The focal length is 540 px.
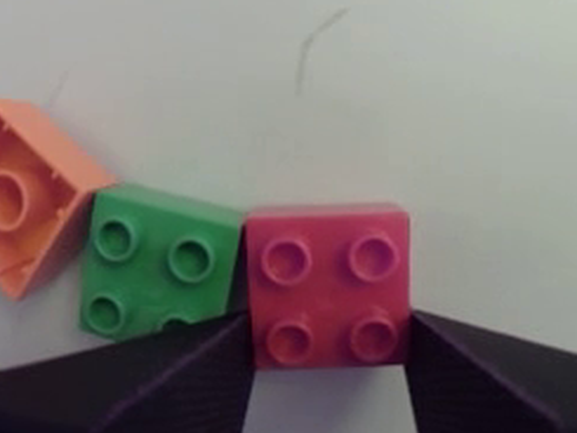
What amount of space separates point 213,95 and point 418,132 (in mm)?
47

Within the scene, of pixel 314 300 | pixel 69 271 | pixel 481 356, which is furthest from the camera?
pixel 69 271

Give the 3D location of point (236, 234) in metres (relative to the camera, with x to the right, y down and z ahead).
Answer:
(-0.010, 0.004, 0.105)

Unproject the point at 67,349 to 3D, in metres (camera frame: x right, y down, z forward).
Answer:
(-0.060, 0.036, 0.132)

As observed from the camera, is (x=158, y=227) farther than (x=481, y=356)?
Yes

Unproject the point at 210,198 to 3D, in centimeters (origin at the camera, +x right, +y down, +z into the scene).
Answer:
(-1.8, -0.4, 12.3)

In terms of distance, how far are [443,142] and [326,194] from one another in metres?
0.03

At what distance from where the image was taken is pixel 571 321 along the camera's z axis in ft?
0.40

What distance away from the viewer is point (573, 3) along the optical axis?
0.11 meters

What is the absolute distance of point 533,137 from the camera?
115 millimetres

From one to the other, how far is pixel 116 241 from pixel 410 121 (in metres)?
0.07

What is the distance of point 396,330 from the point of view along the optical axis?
10.4 cm

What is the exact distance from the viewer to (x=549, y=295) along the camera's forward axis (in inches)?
4.72

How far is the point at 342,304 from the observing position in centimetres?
10.4

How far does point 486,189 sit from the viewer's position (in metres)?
0.12

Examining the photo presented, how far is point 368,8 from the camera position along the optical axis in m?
0.11

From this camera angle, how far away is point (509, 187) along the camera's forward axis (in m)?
0.12

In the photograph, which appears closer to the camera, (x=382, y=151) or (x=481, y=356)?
(x=481, y=356)

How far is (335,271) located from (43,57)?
0.09m

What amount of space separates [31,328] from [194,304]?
5.7 centimetres

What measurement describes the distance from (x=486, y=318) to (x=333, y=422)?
0.05 m

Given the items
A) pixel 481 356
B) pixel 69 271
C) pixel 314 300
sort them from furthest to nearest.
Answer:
1. pixel 69 271
2. pixel 314 300
3. pixel 481 356
